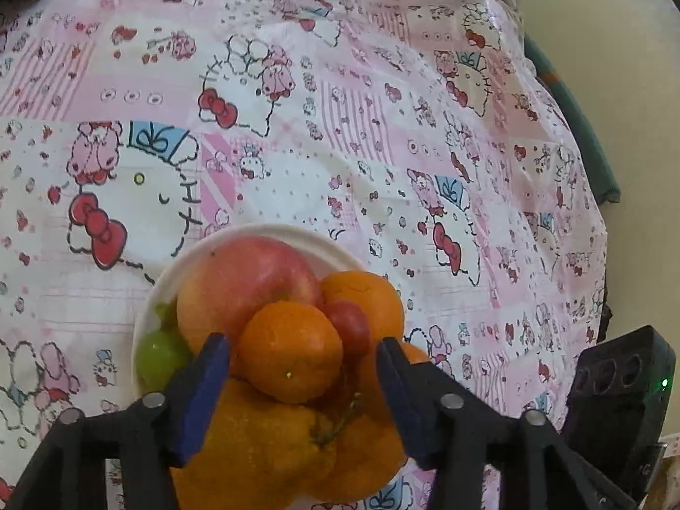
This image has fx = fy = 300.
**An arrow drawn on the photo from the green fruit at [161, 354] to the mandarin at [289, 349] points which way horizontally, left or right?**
right

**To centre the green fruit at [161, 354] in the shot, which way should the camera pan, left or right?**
left

